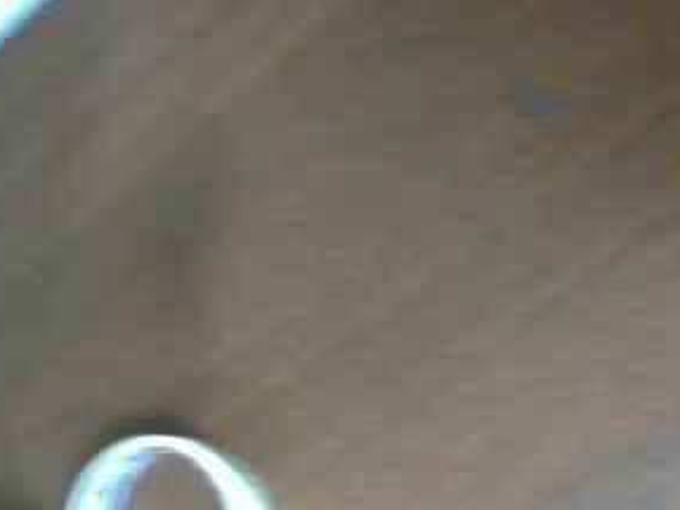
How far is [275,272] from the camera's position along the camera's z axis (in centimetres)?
37.6

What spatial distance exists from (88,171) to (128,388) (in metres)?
0.127

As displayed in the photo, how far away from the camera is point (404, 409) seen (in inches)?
13.53

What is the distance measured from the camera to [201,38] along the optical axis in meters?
0.421

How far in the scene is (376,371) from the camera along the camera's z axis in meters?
0.351

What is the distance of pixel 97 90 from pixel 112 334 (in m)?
0.144

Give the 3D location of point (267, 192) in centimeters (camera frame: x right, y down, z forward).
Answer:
(-3.7, -3.2, 38.7)

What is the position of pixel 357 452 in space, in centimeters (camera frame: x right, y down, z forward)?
(0.7, 8.9, 34.5)

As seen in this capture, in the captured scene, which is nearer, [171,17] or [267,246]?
[267,246]

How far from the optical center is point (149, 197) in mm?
406

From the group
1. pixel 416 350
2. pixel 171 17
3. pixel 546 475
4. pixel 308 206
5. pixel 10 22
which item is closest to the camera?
pixel 546 475

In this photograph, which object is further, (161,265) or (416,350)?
(161,265)

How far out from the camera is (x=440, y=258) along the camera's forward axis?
1.168 feet

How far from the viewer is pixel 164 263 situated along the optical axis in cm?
39.4

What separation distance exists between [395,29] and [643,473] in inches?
9.15

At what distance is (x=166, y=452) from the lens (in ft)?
1.208

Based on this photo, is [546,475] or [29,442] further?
[29,442]

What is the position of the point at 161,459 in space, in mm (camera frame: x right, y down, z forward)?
(-88, 101, 368)

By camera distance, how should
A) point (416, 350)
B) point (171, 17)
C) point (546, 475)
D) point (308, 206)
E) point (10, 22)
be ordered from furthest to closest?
point (10, 22)
point (171, 17)
point (308, 206)
point (416, 350)
point (546, 475)

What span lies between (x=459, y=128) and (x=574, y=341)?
0.363 feet

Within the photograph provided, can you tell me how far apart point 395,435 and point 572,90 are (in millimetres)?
174

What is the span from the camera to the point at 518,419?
0.331 m

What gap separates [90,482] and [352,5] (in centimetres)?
27.1
